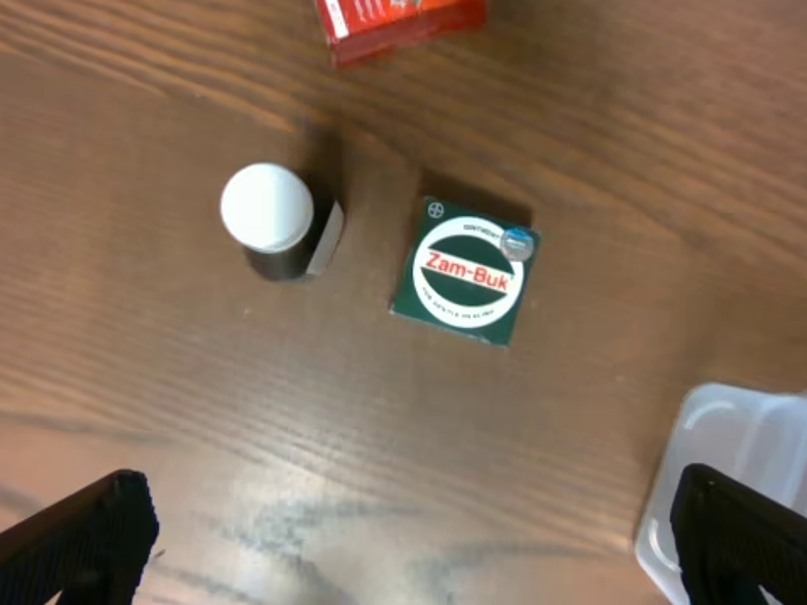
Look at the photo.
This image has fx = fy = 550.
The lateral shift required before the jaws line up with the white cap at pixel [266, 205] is 1.8 inches left.
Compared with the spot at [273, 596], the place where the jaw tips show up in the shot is higher.
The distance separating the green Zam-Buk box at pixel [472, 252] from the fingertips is 7.7 inches.
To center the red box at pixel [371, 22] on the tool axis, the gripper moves 0.5 inches left and 3.0 inches up.
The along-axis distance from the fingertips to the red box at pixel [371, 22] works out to 9.0 inches.
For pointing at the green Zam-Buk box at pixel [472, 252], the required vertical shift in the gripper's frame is down.
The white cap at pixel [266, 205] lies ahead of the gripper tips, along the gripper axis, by 4.5 inches.
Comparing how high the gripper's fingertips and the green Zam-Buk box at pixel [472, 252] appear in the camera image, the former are lower.
